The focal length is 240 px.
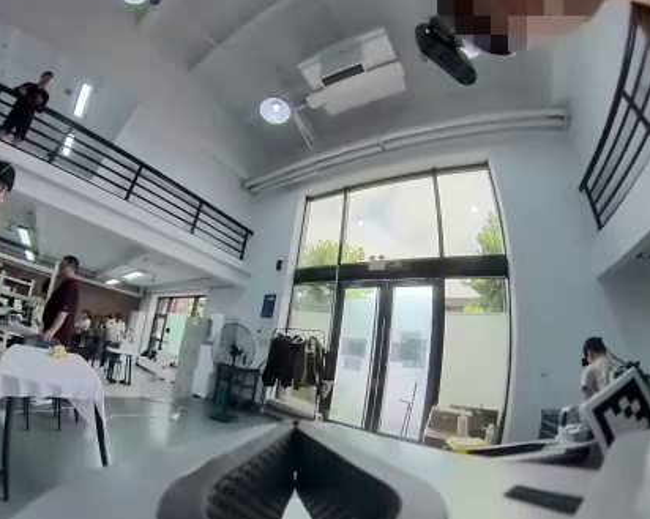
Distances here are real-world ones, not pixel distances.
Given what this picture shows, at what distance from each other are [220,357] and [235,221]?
2.939 m

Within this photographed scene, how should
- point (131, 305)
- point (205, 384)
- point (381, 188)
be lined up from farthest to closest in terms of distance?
point (131, 305)
point (381, 188)
point (205, 384)

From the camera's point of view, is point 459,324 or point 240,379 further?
point 240,379

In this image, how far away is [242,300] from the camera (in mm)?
4729

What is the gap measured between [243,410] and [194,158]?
504.1 centimetres

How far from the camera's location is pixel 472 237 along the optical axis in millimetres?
3494

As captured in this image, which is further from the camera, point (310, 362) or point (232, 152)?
point (232, 152)

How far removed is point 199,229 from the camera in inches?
166.73

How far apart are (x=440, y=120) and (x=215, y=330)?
594.6cm

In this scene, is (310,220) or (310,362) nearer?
(310,362)

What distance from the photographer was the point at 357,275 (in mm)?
4094

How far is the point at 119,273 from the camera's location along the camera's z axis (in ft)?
15.808

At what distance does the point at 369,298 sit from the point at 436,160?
2698 millimetres

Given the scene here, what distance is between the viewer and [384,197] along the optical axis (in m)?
4.552

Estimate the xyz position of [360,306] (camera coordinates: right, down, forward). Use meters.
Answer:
(0.600, 0.774, 3.902)

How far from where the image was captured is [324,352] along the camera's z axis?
11.711ft

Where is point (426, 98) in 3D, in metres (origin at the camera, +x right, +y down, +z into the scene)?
(1.994, -3.123, 4.202)

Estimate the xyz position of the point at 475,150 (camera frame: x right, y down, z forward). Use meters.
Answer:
(2.542, -1.885, 3.705)

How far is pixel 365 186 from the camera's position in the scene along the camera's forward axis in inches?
189.86

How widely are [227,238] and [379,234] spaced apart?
3.093 m

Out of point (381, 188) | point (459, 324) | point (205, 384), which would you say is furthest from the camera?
point (381, 188)

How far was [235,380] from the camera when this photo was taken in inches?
146.44

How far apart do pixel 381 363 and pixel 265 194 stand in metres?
4.616
